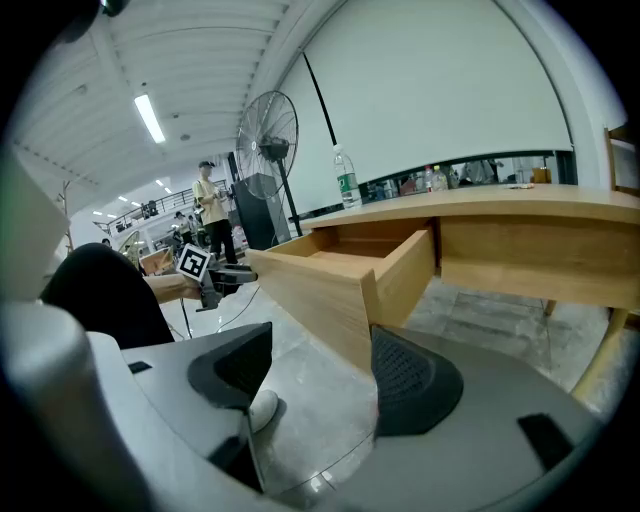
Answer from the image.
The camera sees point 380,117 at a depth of 87.6 cm.
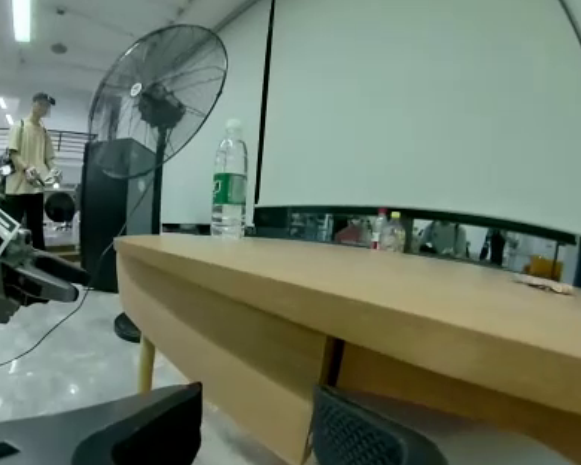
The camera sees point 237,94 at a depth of 164.4 cm.
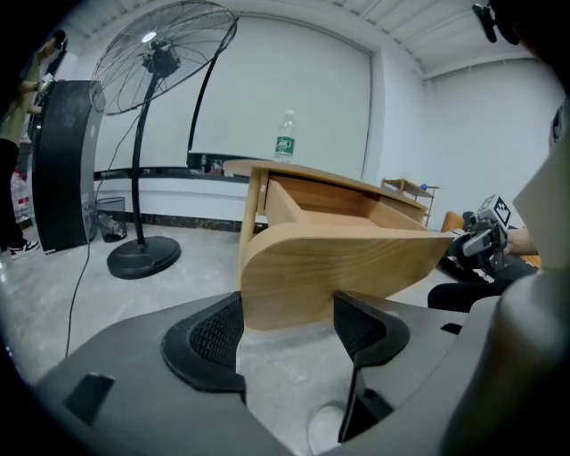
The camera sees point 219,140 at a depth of 96.9 cm.
